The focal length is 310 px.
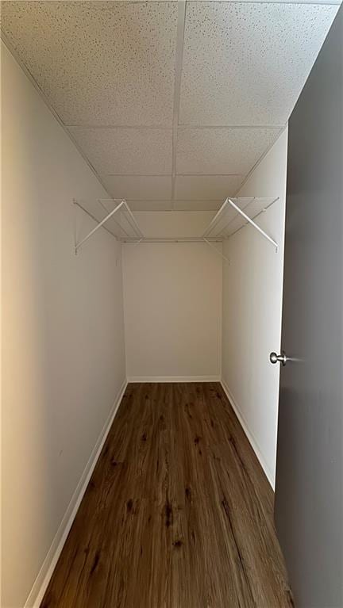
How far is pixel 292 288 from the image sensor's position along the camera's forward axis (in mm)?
1354

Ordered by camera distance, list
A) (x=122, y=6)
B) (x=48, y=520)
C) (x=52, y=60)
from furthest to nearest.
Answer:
(x=48, y=520) > (x=52, y=60) > (x=122, y=6)

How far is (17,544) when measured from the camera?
44.9 inches

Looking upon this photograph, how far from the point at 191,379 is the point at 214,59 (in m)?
3.43

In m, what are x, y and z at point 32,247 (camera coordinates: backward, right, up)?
(-1.32, -0.60, 0.24)

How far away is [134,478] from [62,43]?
2390 mm

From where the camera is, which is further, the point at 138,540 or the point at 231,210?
the point at 231,210

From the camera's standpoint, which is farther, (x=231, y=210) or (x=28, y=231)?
(x=231, y=210)

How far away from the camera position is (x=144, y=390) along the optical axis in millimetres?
3756

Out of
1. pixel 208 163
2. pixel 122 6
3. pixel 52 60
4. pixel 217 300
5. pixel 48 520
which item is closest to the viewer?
pixel 122 6

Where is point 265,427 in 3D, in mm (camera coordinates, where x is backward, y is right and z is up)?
(-2188, 673, -886)

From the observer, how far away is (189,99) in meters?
1.46

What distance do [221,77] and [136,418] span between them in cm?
277

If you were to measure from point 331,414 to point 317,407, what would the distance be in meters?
0.10

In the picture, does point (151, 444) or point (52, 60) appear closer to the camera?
point (52, 60)

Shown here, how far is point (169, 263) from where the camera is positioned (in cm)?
390

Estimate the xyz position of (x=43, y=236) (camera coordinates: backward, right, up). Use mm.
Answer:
(-1429, -599, 315)

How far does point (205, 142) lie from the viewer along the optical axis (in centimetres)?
189

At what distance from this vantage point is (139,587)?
1379 mm

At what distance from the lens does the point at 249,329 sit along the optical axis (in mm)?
2650

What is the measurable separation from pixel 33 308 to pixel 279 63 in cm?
144

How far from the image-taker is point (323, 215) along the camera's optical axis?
3.34 ft

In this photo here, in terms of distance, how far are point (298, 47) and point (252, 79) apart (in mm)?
216
